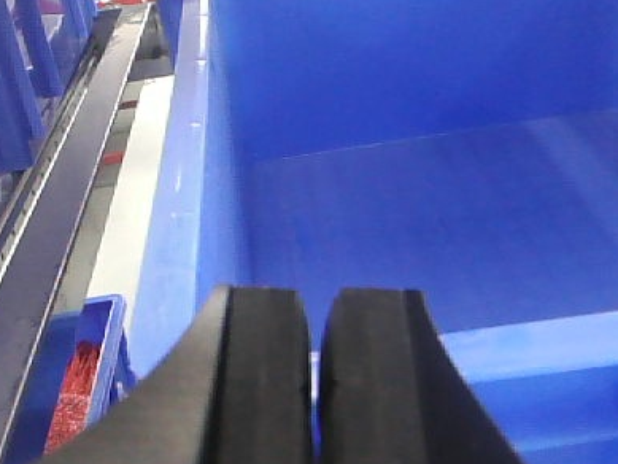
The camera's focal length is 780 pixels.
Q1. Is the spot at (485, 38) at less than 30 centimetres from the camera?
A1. No

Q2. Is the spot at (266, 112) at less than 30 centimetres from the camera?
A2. No

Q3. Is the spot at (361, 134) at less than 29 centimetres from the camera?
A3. No

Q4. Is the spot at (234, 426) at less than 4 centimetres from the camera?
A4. No

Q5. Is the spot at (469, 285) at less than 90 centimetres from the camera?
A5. Yes

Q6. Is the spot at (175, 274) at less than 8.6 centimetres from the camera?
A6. No

